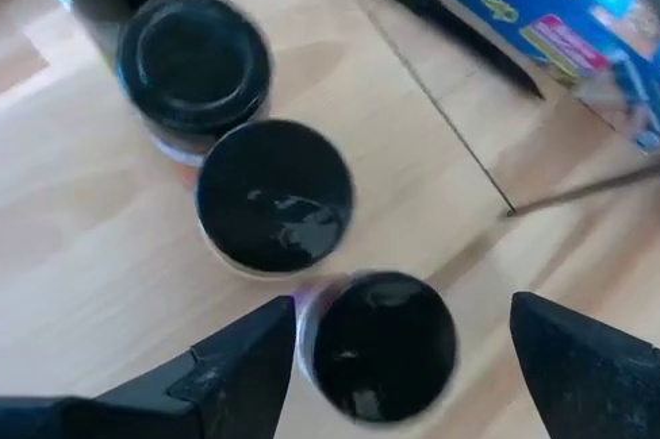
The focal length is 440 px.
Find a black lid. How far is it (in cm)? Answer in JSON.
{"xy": [195, 62], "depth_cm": 12.8}
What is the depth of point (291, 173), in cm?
12.4
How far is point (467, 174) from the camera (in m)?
0.262
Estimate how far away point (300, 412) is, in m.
0.268
